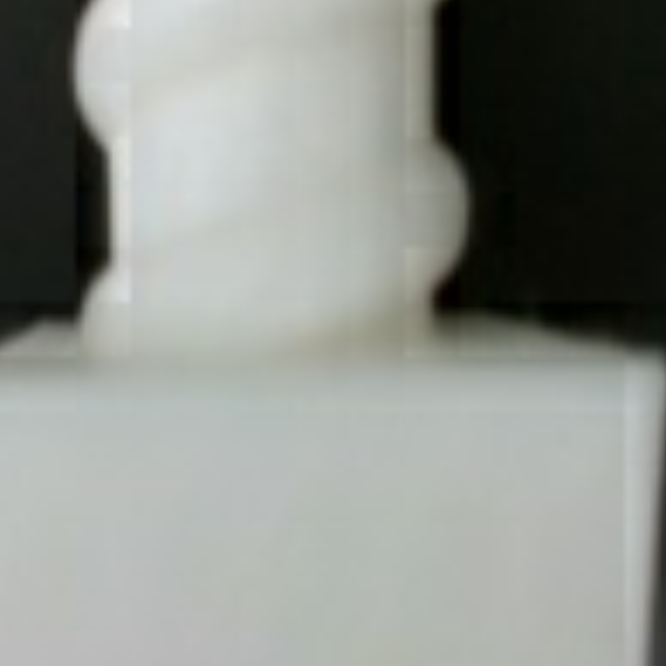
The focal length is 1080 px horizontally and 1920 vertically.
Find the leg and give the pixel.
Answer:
[298,607]

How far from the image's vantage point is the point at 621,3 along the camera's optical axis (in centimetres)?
8.9

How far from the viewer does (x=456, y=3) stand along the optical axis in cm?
8.7

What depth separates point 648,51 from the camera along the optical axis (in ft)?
0.30

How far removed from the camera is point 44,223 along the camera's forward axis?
8.5cm

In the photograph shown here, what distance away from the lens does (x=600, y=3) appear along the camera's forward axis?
89 mm

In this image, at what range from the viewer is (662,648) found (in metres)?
0.10

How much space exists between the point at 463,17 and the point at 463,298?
1.3cm

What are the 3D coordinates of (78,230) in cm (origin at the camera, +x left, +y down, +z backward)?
(2.0, -0.5, -8.6)

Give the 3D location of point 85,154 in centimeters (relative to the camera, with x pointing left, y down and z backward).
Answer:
(2.0, -0.8, -8.5)

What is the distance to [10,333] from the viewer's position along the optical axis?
0.282ft

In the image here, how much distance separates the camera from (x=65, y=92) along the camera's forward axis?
84 millimetres

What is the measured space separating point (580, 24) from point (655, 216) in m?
0.01
